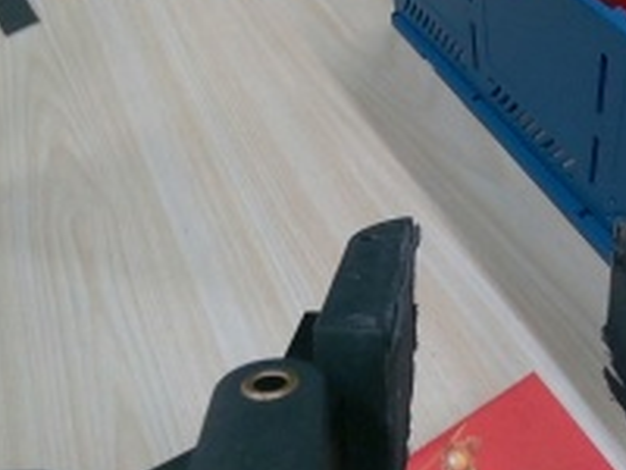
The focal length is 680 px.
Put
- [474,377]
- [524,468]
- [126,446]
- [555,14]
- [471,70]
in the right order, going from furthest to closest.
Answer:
1. [471,70]
2. [126,446]
3. [474,377]
4. [555,14]
5. [524,468]

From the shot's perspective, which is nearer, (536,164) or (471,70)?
(536,164)

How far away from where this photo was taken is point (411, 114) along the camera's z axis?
316 millimetres

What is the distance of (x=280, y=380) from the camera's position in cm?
7.3

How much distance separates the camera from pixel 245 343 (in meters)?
0.264

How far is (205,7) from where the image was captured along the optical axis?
1.345 ft

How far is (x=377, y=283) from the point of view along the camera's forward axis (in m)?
0.082

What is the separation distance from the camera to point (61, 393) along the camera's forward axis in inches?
10.73

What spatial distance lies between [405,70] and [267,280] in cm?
13.1

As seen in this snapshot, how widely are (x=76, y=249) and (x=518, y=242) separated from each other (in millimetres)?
187

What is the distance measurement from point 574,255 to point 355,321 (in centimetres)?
19.7

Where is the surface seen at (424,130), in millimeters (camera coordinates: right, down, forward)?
(51, -48, 308)

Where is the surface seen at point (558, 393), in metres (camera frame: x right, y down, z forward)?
(0.082, 0.053, 0.217)

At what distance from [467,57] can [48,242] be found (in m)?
0.199

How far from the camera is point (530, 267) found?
9.82 inches

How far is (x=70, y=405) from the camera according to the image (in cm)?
26.8

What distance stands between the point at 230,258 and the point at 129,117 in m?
0.114

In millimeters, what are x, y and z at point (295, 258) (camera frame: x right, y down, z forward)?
(-6, 9, 282)

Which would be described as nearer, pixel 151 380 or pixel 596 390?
pixel 596 390

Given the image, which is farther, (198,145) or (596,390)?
(198,145)

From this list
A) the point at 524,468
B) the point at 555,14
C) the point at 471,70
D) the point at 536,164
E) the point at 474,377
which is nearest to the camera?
the point at 524,468

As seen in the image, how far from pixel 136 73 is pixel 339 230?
0.167 meters

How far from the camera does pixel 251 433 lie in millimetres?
64
